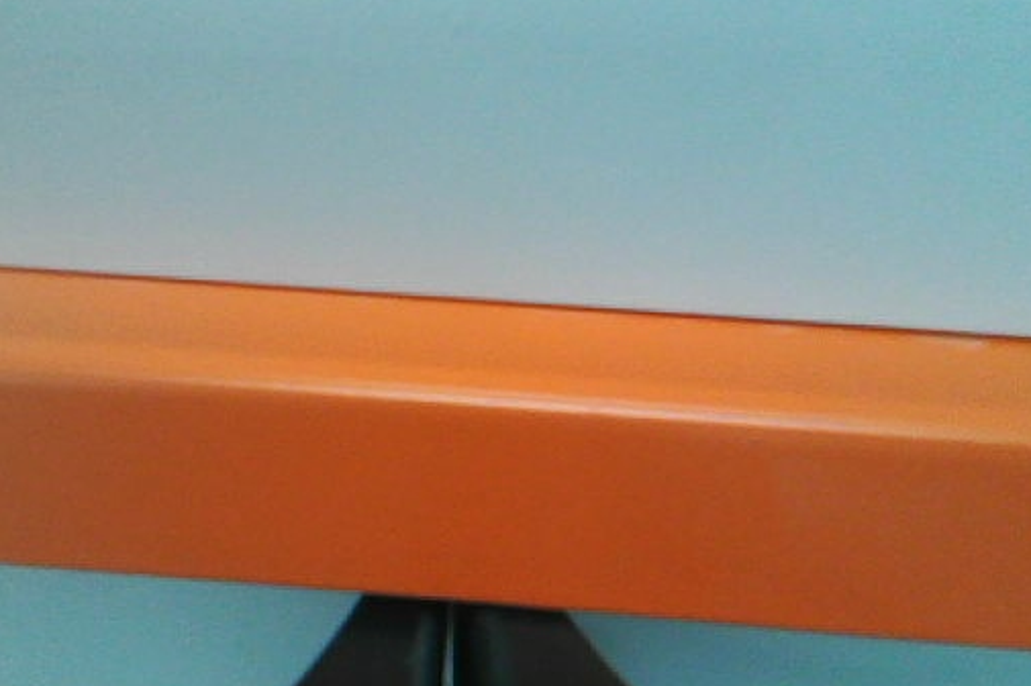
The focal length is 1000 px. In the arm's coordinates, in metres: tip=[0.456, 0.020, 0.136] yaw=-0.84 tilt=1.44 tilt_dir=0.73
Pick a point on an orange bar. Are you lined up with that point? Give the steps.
Orange bar: pixel (772, 474)
Where the gripper would land if lowered straight down: (459, 599)
Offset right in the image: about 0.025 m
Offset up in the image: about -0.021 m (measured in the arm's xy plane; from this camera angle, the point appears above the landing spot)
Image right, in the arm's axes = (cos(yaw), sin(yaw)) = (cos(-0.84), sin(-0.84)) = (0.667, -0.745)
Image up, in the arm's axes = (-sin(yaw), cos(yaw)) = (0.745, 0.667)
Move = offset right * image right + offset up * image up = 0.025 * (0.667, -0.745) + (-0.021) * (0.745, 0.667) = (0.001, -0.033) m
New position = tip + move = (0.456, 0.020) + (0.001, -0.033) = (0.457, -0.013) m
Length of the move = sqrt(0.001^2 + (-0.033)^2) = 0.033 m
Lined up (within 0.02 m)? 0.033 >= 0.02, so no
